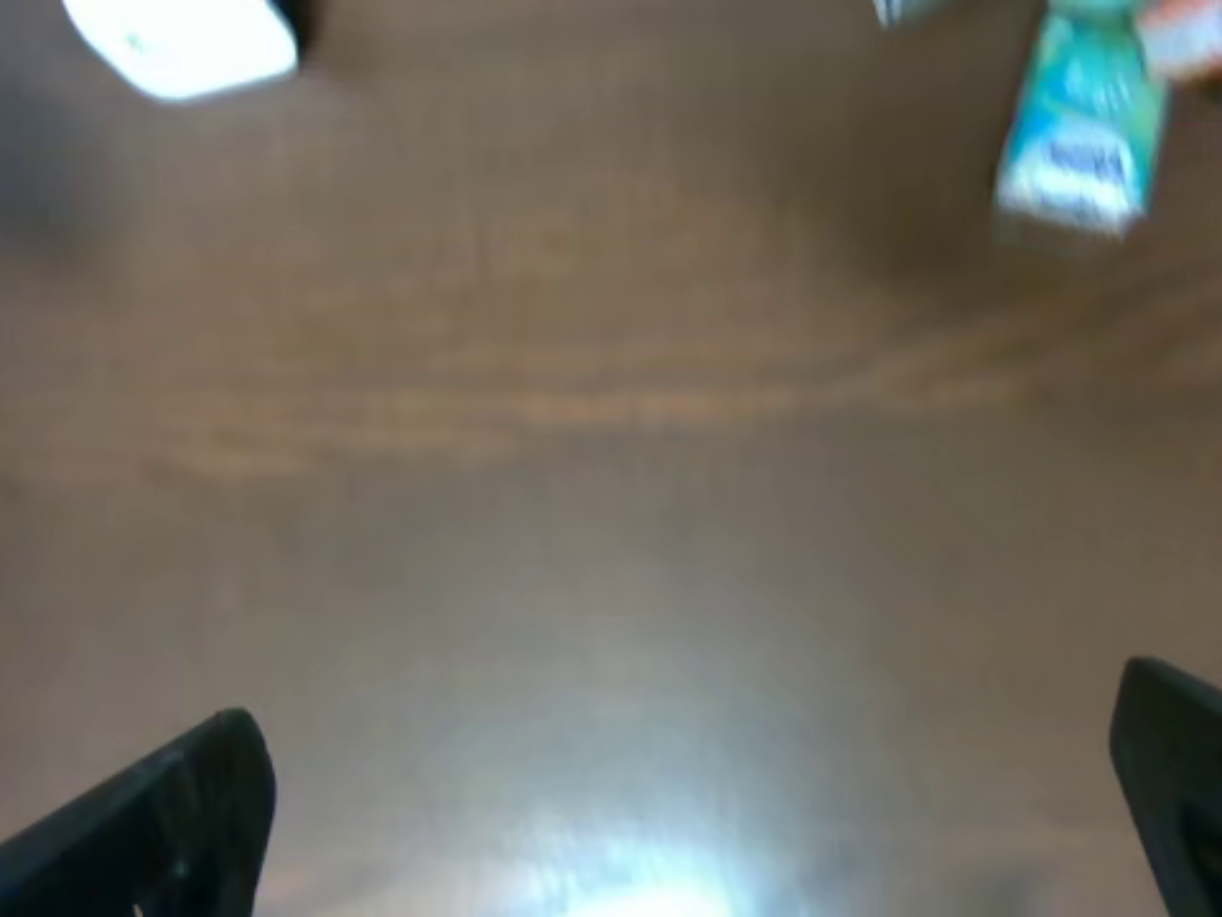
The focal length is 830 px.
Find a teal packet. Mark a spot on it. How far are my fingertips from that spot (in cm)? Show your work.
Where the fingertips would meet: pixel (663, 759), depth: about 9.5 cm
Teal packet: pixel (1083, 143), depth: about 32.0 cm
Ahead = object depth - fingertip depth = 32.0 - 9.5 = 22.5 cm
Right of the fingertips: about 16.3 cm
Down from the fingertips: about -15.6 cm
Distance = sqrt(ahead^2 + right^2 + down^2) = sqrt(22.5^2 + 16.3^2 + (-15.6)^2) = 31.9 cm
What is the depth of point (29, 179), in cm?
43.6
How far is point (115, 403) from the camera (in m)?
0.41
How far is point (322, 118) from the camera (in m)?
0.41
